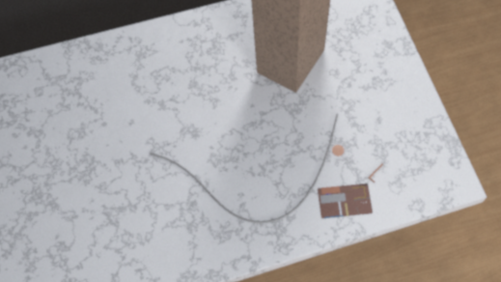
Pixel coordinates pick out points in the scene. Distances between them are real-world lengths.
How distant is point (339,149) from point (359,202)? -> About 10.0 cm
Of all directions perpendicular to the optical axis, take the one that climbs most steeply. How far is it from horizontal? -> About 26 degrees
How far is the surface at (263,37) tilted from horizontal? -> About 90 degrees
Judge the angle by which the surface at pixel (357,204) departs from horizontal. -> About 0 degrees
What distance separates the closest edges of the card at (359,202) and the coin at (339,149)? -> About 5.4 cm
